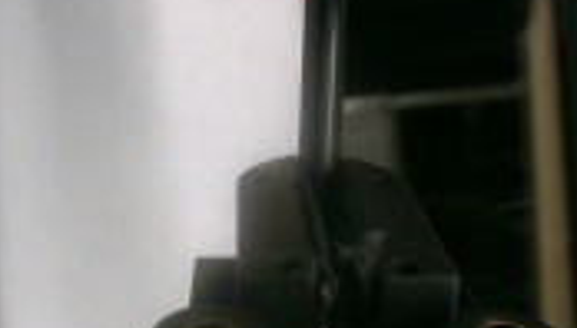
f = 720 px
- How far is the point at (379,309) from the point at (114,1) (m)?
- 0.192 m
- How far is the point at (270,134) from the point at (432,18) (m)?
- 1.858 m
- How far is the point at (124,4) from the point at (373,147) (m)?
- 1.522 m
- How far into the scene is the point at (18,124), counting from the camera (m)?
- 0.196 m
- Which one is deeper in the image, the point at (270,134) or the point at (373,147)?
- The point at (373,147)
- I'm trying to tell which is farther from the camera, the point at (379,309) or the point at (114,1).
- The point at (114,1)
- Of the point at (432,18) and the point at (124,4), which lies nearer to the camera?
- The point at (124,4)
